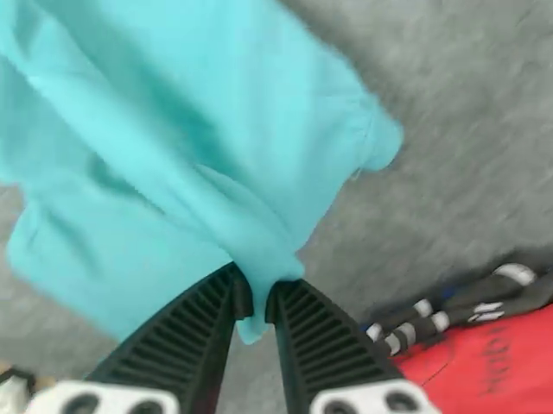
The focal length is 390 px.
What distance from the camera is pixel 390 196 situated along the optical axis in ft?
0.83

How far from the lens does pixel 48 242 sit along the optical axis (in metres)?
0.22

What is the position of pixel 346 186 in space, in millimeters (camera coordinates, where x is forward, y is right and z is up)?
(247, 39, 13)

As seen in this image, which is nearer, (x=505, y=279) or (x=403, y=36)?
(x=403, y=36)

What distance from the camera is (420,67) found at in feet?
0.76

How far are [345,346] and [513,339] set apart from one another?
198 mm

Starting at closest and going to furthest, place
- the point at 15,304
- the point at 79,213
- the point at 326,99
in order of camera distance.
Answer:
the point at 326,99 → the point at 79,213 → the point at 15,304

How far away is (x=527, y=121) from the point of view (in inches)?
9.88

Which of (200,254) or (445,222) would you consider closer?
(200,254)

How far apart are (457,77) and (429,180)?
65 mm

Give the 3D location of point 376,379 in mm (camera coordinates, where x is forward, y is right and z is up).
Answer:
(82, 19, -36)

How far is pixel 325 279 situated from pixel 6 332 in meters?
0.21

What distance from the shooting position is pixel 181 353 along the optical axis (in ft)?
0.29

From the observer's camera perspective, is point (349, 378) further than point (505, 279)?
No

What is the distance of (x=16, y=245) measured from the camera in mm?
225

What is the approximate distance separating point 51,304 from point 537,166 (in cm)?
32.7

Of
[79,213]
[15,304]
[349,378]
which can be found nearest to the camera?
[349,378]

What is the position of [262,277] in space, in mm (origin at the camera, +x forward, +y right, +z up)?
(127, -8, -23)

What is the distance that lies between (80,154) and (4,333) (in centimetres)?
13.4

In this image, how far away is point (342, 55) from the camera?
224 millimetres

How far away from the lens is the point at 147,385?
7.8 centimetres

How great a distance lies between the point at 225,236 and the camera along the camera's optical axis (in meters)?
0.12

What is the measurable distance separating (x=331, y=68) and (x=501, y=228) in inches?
6.64
